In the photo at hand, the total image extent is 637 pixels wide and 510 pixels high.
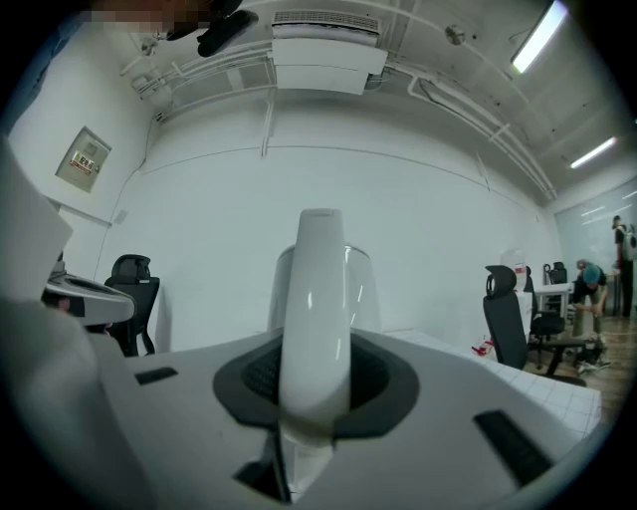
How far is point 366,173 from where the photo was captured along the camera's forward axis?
0.996 m

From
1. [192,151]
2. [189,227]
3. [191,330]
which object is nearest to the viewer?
[191,330]

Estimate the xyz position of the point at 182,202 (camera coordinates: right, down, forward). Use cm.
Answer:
(-105.4, -39.6, 89.6)

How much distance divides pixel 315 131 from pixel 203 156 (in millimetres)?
982

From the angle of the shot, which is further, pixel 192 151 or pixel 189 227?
pixel 192 151

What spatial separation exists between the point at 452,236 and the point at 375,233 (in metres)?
0.708

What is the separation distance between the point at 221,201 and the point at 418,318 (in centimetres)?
157.7

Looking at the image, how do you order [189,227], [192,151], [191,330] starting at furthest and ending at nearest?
[192,151]
[189,227]
[191,330]

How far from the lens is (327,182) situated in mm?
966

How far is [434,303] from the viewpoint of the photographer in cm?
87.9

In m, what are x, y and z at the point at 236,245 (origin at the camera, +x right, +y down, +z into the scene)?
(-0.512, -0.050, 0.869)

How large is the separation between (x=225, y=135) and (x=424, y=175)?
5.840ft

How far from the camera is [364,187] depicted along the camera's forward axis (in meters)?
0.975

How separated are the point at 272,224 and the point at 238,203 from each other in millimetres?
296

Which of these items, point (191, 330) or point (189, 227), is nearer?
point (191, 330)

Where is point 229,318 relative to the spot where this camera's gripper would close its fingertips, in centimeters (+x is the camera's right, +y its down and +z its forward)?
(-53.5, 34.2, 68.9)

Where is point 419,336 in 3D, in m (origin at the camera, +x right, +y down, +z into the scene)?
(0.554, 0.452, 0.666)

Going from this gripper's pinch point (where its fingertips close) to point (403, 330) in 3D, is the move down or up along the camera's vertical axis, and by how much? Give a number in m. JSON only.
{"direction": "down", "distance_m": 0.421}

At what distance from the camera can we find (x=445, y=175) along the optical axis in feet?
3.458

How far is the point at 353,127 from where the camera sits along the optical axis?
3.538 feet

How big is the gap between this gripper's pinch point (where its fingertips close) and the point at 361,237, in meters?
0.870

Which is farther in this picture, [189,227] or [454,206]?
[454,206]

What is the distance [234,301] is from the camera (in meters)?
0.814

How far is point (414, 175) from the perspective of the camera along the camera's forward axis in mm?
1023

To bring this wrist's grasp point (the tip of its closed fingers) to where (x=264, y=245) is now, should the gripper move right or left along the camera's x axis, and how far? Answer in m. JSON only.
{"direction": "left", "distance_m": 0.320}

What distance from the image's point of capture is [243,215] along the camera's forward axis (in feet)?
2.959

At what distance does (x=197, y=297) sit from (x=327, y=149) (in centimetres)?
140.0
